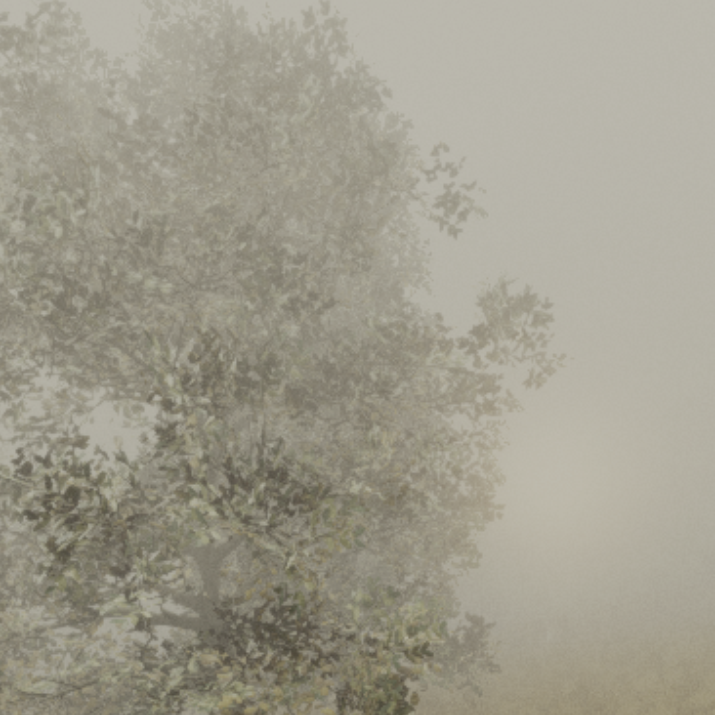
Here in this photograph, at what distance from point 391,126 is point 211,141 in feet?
22.1

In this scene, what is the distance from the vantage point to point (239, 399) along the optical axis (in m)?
9.05

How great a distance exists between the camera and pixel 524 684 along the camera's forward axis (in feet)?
63.0

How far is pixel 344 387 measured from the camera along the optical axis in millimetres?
11049

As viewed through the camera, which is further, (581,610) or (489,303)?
(581,610)

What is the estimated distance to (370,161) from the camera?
11.7 meters

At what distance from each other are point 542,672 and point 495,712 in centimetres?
739

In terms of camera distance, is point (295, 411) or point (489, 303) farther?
point (489, 303)

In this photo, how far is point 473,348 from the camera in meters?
12.8

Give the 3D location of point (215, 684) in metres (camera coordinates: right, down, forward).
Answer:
(-1.95, 4.60, 8.49)

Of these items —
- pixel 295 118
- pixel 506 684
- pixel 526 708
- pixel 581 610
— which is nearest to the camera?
pixel 295 118

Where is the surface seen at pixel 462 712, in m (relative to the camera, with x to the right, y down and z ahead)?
(3.15, 10.54, 17.19)

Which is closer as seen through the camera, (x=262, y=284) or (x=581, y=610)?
(x=262, y=284)

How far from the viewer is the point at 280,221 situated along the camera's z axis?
11.9 m

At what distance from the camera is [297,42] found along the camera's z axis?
12570 millimetres

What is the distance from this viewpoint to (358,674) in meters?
8.34

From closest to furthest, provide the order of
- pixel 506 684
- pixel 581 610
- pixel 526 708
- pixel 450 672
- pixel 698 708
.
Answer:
pixel 698 708, pixel 526 708, pixel 450 672, pixel 506 684, pixel 581 610

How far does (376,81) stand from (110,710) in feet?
41.9

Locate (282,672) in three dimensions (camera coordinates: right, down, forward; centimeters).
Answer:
(-98, 427, 811)

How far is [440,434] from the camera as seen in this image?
11.4m

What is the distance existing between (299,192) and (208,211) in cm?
341

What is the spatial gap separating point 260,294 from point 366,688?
583 cm
